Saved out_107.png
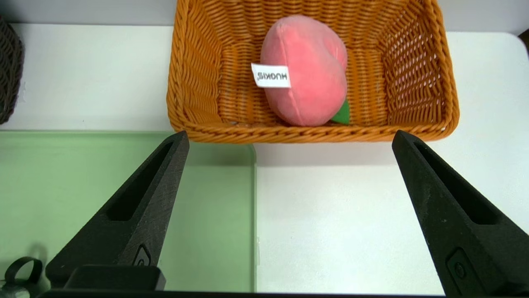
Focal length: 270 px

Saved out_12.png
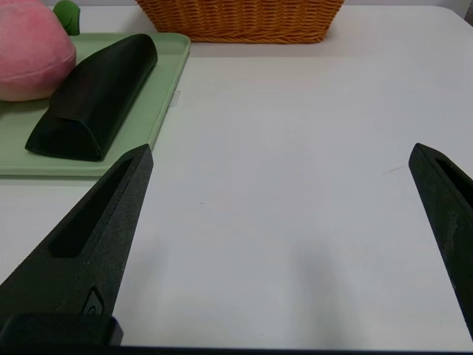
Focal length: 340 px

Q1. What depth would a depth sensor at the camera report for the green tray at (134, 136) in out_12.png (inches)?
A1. 11.7 inches

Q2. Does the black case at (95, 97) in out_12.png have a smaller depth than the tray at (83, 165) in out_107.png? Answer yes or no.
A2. Yes

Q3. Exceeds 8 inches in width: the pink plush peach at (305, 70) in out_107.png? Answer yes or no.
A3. No

